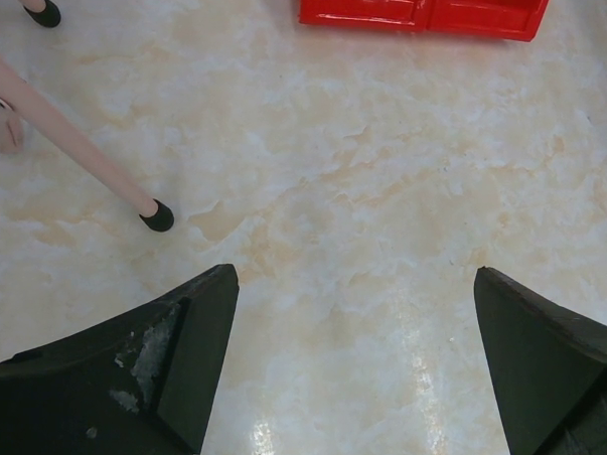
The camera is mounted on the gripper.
Of the surface at (428, 155) and the surface at (98, 278), the camera is farther from the surface at (428, 155).
The camera sees the surface at (241, 319) at a depth of thirty-four centimetres.
The distance between the camera and the surface at (603, 173) comes out to forty-two centimetres.
Checking the surface at (449, 221) against the surface at (271, 433), the one with less depth is the surface at (271, 433).
The distance between the lens and the surface at (138, 174) is thirty-five centimetres.
